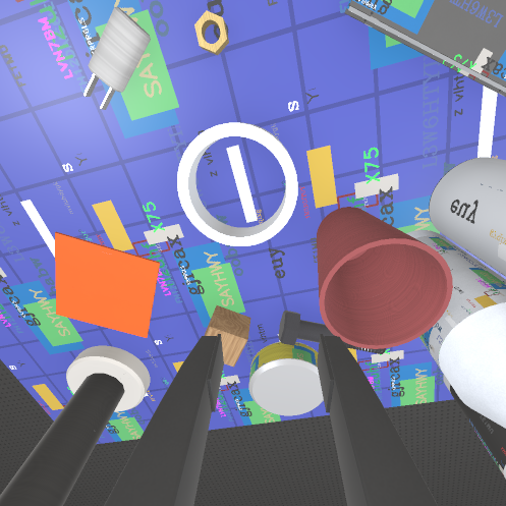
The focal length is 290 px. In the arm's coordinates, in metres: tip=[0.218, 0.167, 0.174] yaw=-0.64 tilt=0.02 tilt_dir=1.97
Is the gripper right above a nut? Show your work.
Nut: at (202, 29)
Going straight down, the gripper lands at: (273, 228)
Offset right in the image ≈ -0.048 m
Offset up in the image ≈ 0.139 m
Image right, in the arm's axes = (cos(yaw), sin(yaw)) = (cos(-0.64), sin(-0.64)) = (0.802, -0.597)
Image up, in the arm's axes = (-sin(yaw), cos(yaw)) = (0.597, 0.802)
Move = offset right × image right + offset up × image up = -0.048 × (0.802, -0.597) + 0.139 × (0.597, 0.802) = (0.044, 0.140) m
New position = tip + move = (0.218, 0.167) + (0.044, 0.140) = (0.262, 0.307) m
Distance to move = √(0.044² + 0.140²) = 0.147 m
Lined up (within 0.02 m)? 0.147 ≥ 0.02, so no
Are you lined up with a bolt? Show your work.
Bolt: at (307, 331)
Going straight down, the gripper lands at: (273, 228)
Offset right in the image ≈ 0.034 m
Offset up in the image ≈ -0.097 m
Image right, in the arm's axes = (cos(yaw), sin(yaw)) = (cos(-0.64), sin(-0.64)) = (0.802, -0.597)
Image up, in the arm's axes = (-sin(yaw), cos(yaw)) = (0.597, 0.802)
Move = offset right × image right + offset up × image up = 0.034 × (0.802, -0.597) + (-0.097) × (0.597, 0.802) = (-0.031, -0.098) m
New position = tip + move = (0.218, 0.167) + (-0.031, -0.098) = (0.187, 0.069) m
Distance to move = √((-0.031)² + (-0.098)²) = 0.103 m
Lined up (within 0.02 m)? 0.103 ≥ 0.02, so no
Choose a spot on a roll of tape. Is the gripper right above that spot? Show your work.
Roll of tape: at (197, 205)
Going straight down, the gripper lands at: (273, 228)
Offset right in the image ≈ -0.063 m
Offset up in the image ≈ 0.024 m
Image right, in the arm's axes = (cos(yaw), sin(yaw)) = (cos(-0.64), sin(-0.64)) = (0.802, -0.597)
Image up, in the arm's axes = (-sin(yaw), cos(yaw)) = (0.597, 0.802)
Move = offset right × image right + offset up × image up = -0.063 × (0.802, -0.597) + 0.024 × (0.597, 0.802) = (-0.036, 0.057) m
New position = tip + move = (0.218, 0.167) + (-0.036, 0.057) = (0.182, 0.224) m
Distance to move = √((-0.036)² + 0.057²) = 0.067 m
Lined up (within 0.02 m)? 0.067 ≥ 0.02, so no
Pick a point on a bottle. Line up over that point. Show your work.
Bottle: at (493, 345)
Going straight down, the gripper lands at: (273, 228)
Offset right in the image ≈ 0.110 m
Offset up in the image ≈ -0.013 m
Image right, in the arm's axes = (cos(yaw), sin(yaw)) = (cos(-0.64), sin(-0.64)) = (0.802, -0.597)
Image up, in the arm's axes = (-sin(yaw), cos(yaw)) = (0.597, 0.802)
Move = offset right × image right + offset up × image up = 0.110 × (0.802, -0.597) + (-0.013) × (0.597, 0.802) = (0.080, -0.076) m
New position = tip + move = (0.218, 0.167) + (0.080, -0.076) = (0.298, 0.091) m
Distance to move = √(0.080² + (-0.076)²) = 0.110 m
Lined up already (within 0.02 m)? 0.110 ≥ 0.02, so no
